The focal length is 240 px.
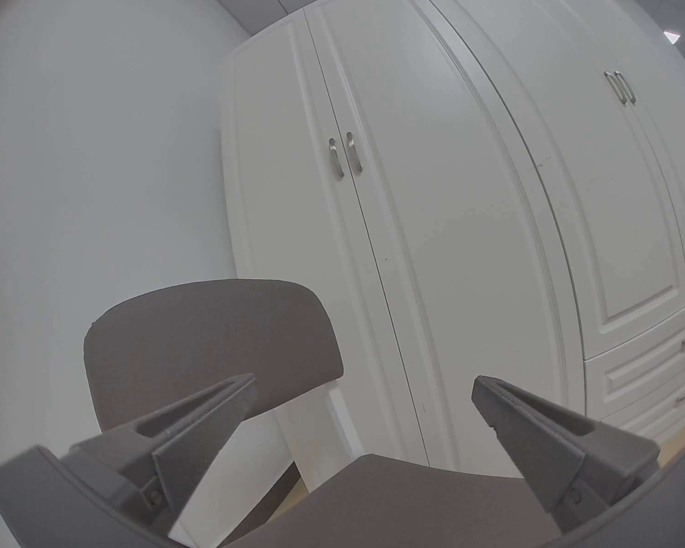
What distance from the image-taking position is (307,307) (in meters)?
0.414

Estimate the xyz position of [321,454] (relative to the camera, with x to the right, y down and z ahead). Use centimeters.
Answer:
(-6.7, 49.9, 56.7)

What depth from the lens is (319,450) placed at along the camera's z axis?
56.7 cm

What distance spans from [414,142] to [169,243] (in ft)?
2.509

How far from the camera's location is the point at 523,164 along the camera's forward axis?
384 mm

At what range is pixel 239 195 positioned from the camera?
0.640m

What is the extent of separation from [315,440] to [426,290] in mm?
492

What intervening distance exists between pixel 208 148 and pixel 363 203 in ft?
2.614

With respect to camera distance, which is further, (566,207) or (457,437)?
(457,437)

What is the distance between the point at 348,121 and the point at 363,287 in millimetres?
404

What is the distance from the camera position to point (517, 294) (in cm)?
40.2

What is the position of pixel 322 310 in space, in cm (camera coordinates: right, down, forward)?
(-3.7, 6.7, 43.9)

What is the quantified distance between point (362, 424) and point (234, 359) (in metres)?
0.389

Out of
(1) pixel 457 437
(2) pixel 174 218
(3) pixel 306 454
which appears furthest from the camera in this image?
(2) pixel 174 218

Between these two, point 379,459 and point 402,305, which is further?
point 402,305

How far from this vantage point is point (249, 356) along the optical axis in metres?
0.321

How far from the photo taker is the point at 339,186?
0.530m

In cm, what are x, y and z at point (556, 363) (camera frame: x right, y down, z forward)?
(44.7, 19.9, 36.9)

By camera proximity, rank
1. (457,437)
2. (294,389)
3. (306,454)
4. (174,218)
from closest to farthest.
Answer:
1. (294,389)
2. (457,437)
3. (306,454)
4. (174,218)

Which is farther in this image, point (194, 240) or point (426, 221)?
point (194, 240)

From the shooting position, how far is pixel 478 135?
1.361ft

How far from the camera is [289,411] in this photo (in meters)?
0.591

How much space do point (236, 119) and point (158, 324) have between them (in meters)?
0.691
